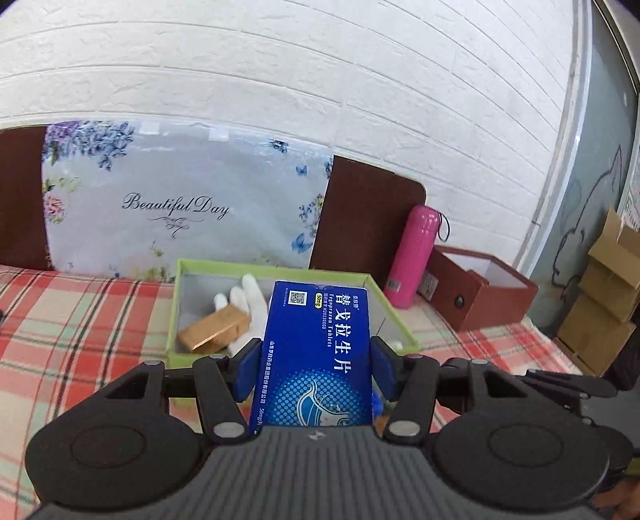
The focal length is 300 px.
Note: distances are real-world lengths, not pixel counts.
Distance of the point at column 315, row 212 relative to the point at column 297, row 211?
about 1.2 inches
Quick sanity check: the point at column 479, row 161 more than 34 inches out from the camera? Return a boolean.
false
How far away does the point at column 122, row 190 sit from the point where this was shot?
about 14.6 inches
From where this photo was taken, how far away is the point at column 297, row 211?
about 19.1 inches
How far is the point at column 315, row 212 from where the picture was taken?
about 19.6 inches
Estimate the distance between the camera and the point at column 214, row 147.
about 15.5 inches
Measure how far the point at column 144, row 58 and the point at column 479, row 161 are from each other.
about 27.2 inches
